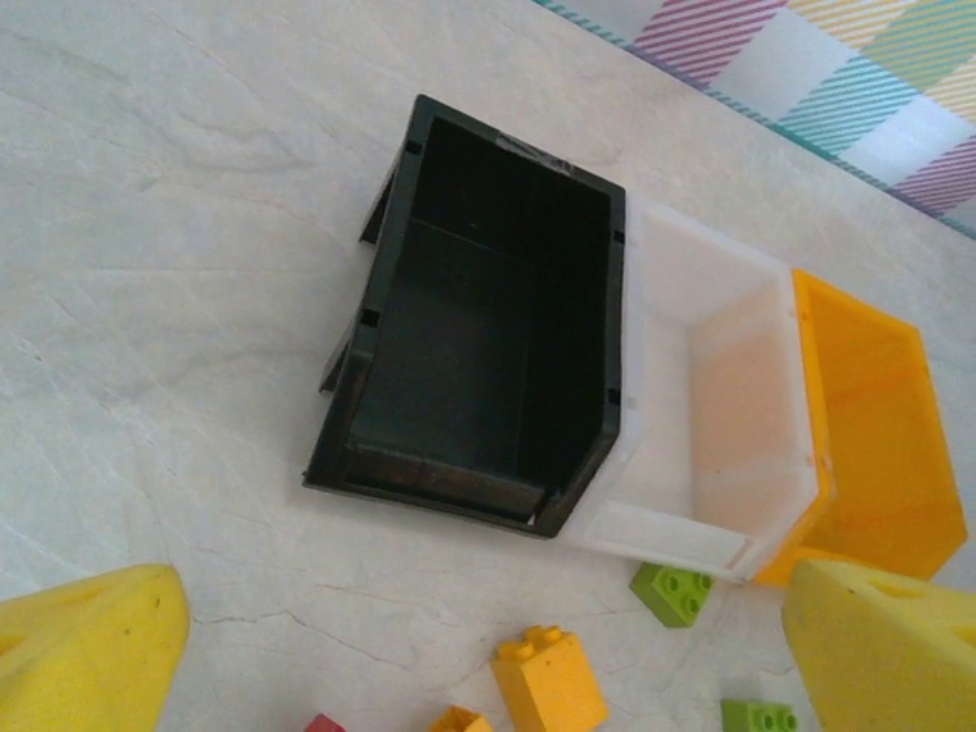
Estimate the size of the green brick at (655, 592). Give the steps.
True size ≈ 3.8 cm
Edge pixels: (630, 586), (702, 605)
Apparent size = √((702 - 630)² + (605 - 586)²) = 74 px
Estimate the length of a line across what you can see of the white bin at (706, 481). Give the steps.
True size ≈ 18.5 cm
Edge pixels: (677, 567), (743, 245)
Apparent size = √((743 - 677)² + (567 - 245)²) = 329 px
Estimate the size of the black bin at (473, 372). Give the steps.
True size ≈ 18.2 cm
Edge pixels: (448, 511), (525, 144)
Apparent size = √((525 - 448)² + (511 - 144)²) = 375 px
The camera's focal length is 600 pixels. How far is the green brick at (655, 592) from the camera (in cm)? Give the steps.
Distance from the camera = focal length × true size / apparent size = 600 × 3.8 / 74 = 30.8 cm
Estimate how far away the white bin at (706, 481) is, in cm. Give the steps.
Distance from the camera = focal length × true size / apparent size = 600 × 18.5 / 329 = 33.7 cm
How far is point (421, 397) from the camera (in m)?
0.310
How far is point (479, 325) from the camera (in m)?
0.341
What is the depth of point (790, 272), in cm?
35.9
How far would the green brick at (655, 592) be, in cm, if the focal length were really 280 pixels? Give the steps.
Distance from the camera = focal length × true size / apparent size = 280 × 3.8 / 74 = 14.4 cm
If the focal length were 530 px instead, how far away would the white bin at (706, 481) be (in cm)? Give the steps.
Distance from the camera = focal length × true size / apparent size = 530 × 18.5 / 329 = 29.8 cm
